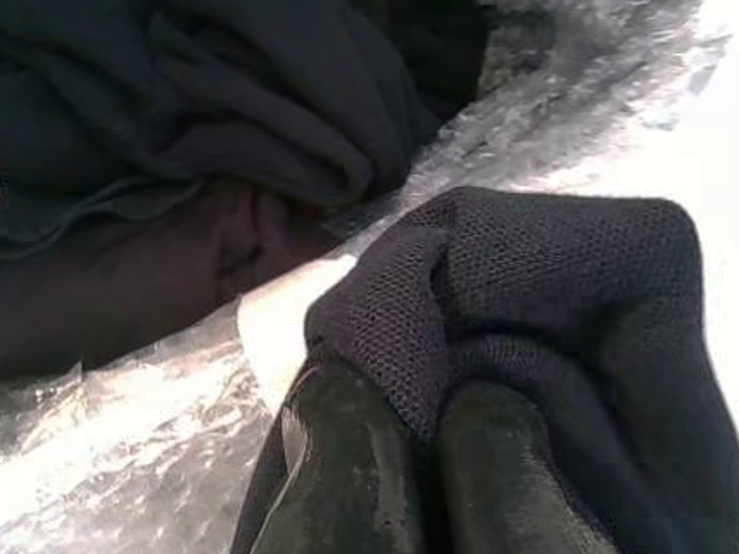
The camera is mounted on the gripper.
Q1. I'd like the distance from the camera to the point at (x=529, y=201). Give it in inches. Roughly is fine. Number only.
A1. 4

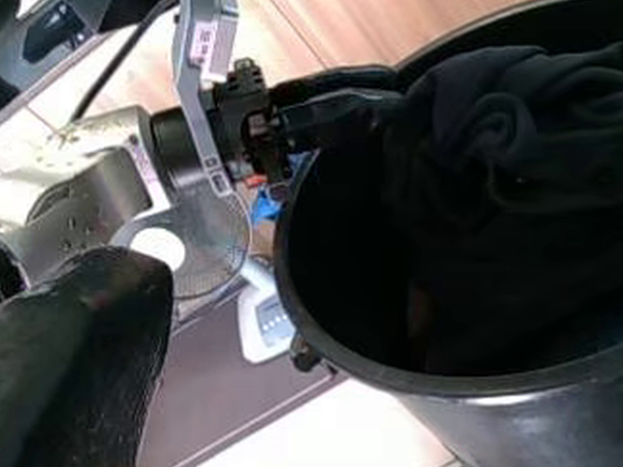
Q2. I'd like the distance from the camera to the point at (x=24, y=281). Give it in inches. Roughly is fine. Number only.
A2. 14

